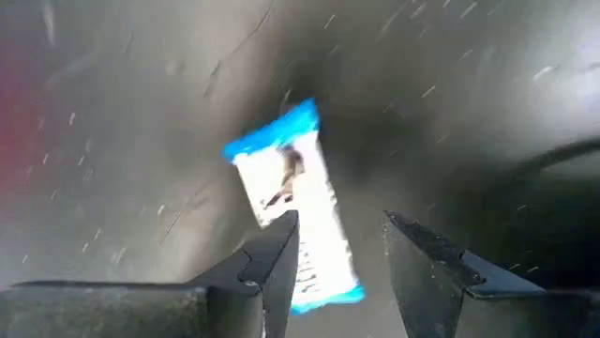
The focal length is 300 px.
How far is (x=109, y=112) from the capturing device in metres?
0.112

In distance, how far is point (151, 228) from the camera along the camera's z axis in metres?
0.131

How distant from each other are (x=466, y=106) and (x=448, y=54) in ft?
0.072

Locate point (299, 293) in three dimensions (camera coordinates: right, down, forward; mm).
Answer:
(-1, 55, 137)

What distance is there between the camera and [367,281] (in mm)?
149

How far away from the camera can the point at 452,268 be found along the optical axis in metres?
0.062

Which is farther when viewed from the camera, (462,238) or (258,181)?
(462,238)

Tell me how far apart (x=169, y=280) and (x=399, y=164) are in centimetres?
11.7

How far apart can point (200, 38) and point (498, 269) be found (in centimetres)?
11.0

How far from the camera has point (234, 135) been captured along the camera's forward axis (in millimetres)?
118

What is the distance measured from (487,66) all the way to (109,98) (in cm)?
14.2

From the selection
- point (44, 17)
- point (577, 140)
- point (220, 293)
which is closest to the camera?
point (220, 293)

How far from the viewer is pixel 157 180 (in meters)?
0.123

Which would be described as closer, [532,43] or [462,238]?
[532,43]

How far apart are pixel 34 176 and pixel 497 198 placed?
19.6cm

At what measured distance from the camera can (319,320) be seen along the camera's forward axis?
0.513 ft

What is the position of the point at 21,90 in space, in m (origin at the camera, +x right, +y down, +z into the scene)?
(-0.101, -0.029, 0.108)

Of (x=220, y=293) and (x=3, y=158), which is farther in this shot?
(x=3, y=158)

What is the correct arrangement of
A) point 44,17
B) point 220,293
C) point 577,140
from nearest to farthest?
point 220,293, point 44,17, point 577,140

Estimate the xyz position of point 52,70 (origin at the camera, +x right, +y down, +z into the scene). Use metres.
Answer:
(-0.088, -0.036, 0.106)

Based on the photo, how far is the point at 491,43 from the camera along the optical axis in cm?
11.2

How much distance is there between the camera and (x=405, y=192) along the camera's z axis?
13.3 centimetres

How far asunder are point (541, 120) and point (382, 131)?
0.067m
